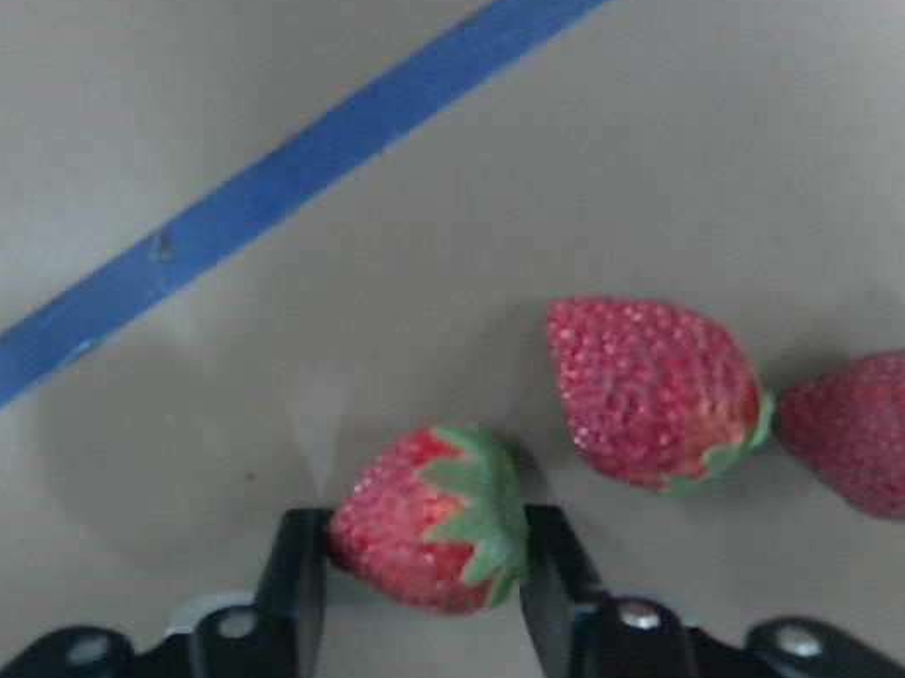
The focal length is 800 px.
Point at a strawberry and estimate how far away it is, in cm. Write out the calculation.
Pixel: (429, 527)
Endpoints: (396, 598), (493, 436)
Size in the image = sqrt((493 - 396)^2 + (598 - 436)^2) = 189 px
True size: about 3.2 cm
Distance from the camera = focal length * true size / size in the image = 800 * 3.2 / 189 = 13.5 cm
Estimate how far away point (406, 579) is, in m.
0.131
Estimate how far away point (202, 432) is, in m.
0.141
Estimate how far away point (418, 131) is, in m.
0.131
